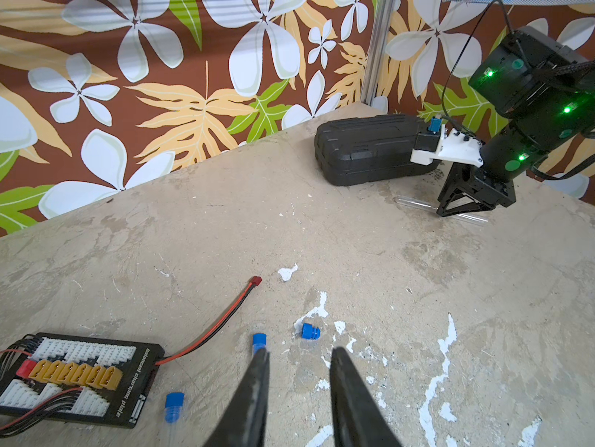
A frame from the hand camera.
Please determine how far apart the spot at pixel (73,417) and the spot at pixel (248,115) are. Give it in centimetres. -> 53.2 centimetres
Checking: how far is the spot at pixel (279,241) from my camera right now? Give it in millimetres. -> 394 millimetres
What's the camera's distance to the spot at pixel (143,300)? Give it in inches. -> 12.7 inches
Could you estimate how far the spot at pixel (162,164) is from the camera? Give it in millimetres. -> 505 millimetres
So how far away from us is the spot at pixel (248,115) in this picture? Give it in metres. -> 0.575 metres
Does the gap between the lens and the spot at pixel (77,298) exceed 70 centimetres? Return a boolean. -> false
